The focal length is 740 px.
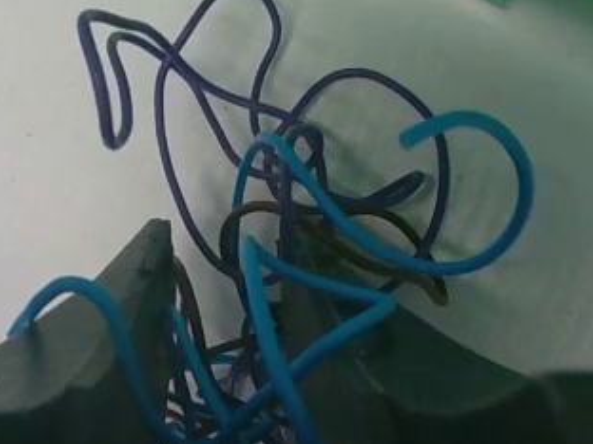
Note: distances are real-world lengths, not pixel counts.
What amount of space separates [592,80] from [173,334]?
9.0 centimetres

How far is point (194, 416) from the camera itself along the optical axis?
0.145 m

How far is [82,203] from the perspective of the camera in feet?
0.574

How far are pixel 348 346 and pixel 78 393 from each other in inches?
1.27

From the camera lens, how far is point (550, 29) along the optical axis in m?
0.142

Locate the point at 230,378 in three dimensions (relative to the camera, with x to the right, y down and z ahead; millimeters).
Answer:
(-14, 32, 155)

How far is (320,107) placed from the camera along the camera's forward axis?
0.157 metres

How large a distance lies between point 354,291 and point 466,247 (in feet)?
0.157

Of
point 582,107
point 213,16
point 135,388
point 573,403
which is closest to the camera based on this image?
point 573,403

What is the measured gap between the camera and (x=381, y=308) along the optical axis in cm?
9.9

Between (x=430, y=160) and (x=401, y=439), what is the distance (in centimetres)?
10.5

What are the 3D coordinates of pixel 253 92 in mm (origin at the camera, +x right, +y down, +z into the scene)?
(-9, -29, 160)

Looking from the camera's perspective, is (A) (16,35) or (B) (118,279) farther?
(A) (16,35)

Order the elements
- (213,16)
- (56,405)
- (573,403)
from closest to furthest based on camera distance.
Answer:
(573,403) → (56,405) → (213,16)

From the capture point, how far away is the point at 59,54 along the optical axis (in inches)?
7.10

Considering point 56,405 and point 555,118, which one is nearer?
point 56,405

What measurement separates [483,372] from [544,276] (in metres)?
0.070

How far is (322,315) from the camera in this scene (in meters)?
0.097

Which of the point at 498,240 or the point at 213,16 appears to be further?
the point at 213,16

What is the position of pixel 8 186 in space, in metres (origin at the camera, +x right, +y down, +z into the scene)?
(-0.073, -0.009, 0.183)

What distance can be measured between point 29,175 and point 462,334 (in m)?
0.109

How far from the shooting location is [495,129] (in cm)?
14.5

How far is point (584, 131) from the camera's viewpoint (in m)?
0.140
